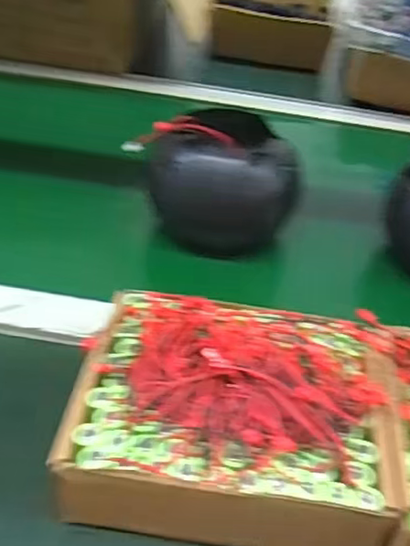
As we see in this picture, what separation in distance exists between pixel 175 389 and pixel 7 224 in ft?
1.947

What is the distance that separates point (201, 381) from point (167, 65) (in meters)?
0.725

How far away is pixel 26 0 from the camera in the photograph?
80.3 centimetres

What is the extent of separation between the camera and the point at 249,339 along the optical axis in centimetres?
33.9

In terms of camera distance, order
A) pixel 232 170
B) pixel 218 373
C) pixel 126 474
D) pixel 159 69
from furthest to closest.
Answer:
pixel 159 69 > pixel 232 170 > pixel 218 373 > pixel 126 474

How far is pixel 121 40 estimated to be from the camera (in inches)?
31.19

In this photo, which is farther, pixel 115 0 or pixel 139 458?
pixel 115 0

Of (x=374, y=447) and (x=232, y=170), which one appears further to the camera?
(x=232, y=170)

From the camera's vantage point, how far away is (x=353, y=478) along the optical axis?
298 millimetres

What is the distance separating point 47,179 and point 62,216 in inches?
2.19

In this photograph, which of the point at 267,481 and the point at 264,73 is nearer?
the point at 267,481

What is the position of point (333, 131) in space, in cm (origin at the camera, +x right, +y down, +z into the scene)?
(18.8, -20.7, 89.1)

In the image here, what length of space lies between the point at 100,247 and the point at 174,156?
44.4 centimetres

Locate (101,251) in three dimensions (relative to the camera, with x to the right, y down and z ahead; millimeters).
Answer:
(-154, -31, 912)

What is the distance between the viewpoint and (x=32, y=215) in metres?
0.855

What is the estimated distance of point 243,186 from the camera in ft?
1.637

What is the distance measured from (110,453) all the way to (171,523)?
64 mm

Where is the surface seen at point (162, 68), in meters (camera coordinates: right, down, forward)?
(-0.065, -0.316, 0.949)

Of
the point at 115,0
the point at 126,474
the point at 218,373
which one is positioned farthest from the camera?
the point at 115,0

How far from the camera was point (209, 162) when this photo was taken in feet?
1.603

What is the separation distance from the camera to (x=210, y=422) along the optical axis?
30.7cm

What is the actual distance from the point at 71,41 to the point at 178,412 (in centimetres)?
65.7

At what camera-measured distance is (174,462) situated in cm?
30.0
